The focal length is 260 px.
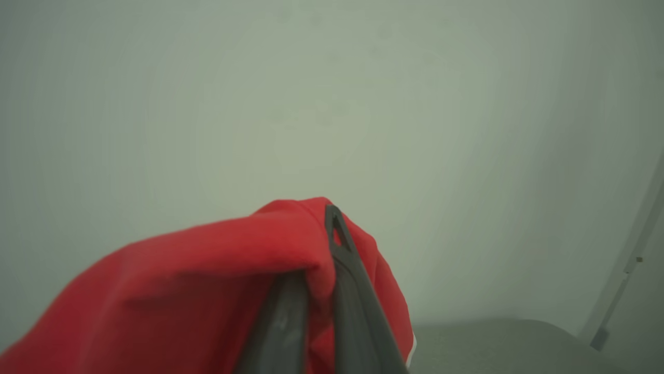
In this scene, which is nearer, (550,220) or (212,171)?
(212,171)

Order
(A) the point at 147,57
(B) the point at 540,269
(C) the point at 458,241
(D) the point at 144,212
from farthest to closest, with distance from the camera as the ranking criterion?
(B) the point at 540,269 > (C) the point at 458,241 > (D) the point at 144,212 > (A) the point at 147,57

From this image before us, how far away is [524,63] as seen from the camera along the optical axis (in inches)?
18.47

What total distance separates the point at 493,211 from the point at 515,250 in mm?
140

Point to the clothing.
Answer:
(233,281)

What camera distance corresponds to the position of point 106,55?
13.83 inches

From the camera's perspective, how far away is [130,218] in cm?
42.6

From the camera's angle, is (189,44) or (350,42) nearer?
(189,44)

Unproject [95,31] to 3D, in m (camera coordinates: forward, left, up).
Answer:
(0.339, 0.337, 0.252)

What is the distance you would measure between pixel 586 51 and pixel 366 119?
1.618 feet

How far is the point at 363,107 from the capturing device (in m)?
0.448

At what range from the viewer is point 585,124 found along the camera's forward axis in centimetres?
53.6

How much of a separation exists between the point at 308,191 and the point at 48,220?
434 millimetres

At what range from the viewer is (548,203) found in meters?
0.592

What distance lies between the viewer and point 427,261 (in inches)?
22.65

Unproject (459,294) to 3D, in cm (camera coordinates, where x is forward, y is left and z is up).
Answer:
(61.5, -31.4, -21.2)

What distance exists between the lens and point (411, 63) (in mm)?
437

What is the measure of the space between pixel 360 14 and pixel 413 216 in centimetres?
37.8
